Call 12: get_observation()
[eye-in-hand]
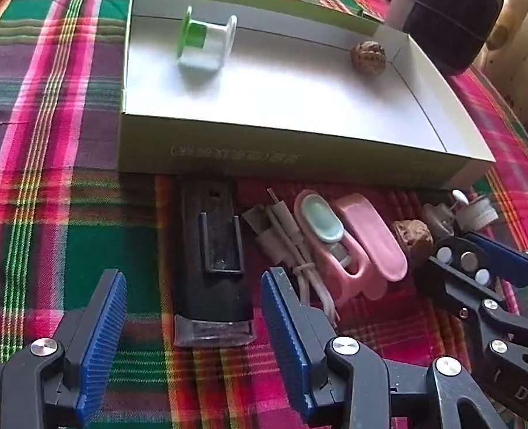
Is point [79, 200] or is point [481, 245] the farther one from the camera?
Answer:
Point [481, 245]
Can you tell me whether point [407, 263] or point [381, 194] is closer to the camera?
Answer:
Point [407, 263]
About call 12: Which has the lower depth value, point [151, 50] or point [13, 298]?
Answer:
Point [13, 298]
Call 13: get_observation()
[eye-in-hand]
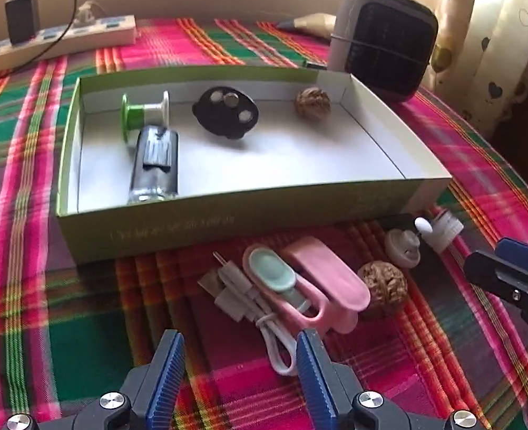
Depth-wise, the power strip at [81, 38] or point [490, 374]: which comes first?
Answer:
Point [490, 374]
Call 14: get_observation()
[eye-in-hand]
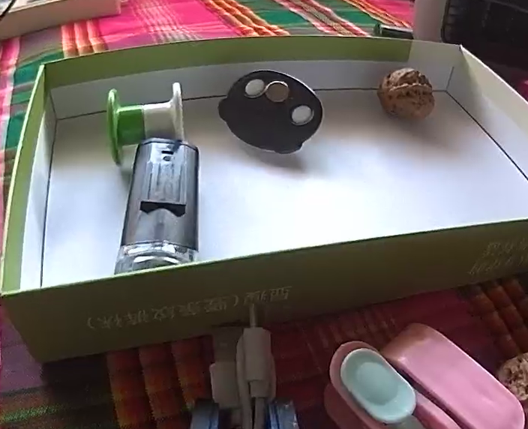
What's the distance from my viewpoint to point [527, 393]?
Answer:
111 mm
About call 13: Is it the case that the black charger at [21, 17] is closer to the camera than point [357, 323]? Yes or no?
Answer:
No
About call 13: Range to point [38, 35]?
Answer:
304 mm
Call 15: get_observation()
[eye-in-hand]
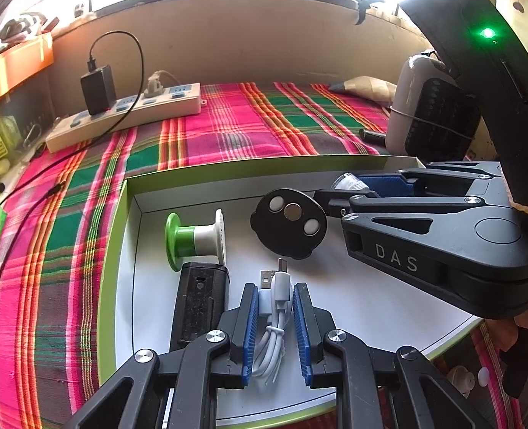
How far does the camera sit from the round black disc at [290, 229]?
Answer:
139 mm
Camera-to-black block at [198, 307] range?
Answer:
99 mm
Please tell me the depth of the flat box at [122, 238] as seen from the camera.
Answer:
121 mm
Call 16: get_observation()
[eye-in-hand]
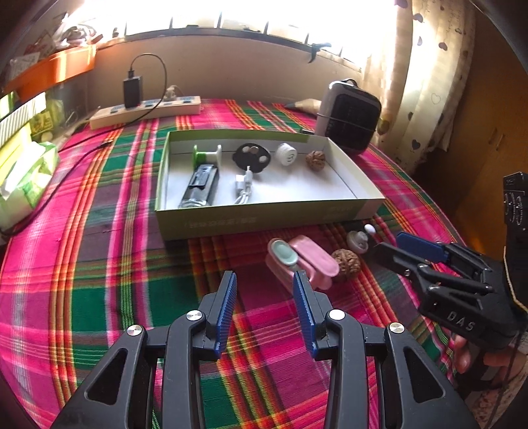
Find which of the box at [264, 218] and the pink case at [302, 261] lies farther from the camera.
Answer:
The box
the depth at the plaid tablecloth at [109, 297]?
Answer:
113 mm
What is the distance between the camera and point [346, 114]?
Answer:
299 mm
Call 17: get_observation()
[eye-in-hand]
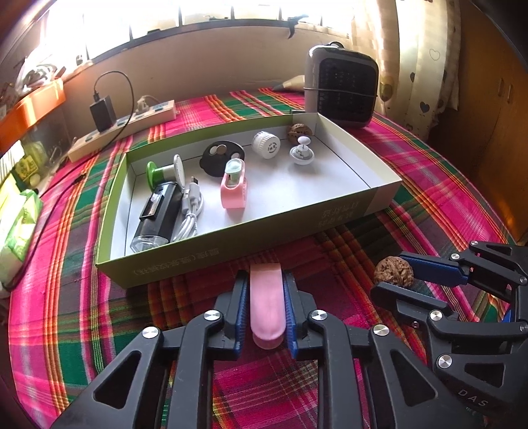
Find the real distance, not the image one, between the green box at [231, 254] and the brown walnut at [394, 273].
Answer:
106 mm
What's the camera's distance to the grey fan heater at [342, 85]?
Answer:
228 mm
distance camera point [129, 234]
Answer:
148 mm
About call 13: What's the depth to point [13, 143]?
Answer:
189 mm
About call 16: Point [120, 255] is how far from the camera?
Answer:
138 mm
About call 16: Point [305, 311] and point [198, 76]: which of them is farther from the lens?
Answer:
Point [198, 76]
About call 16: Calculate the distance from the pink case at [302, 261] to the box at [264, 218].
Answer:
49 mm
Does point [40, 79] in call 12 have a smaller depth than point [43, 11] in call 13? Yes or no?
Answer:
Yes
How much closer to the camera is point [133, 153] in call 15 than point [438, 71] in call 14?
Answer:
48 mm
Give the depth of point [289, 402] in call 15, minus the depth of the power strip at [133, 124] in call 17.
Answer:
-201 mm
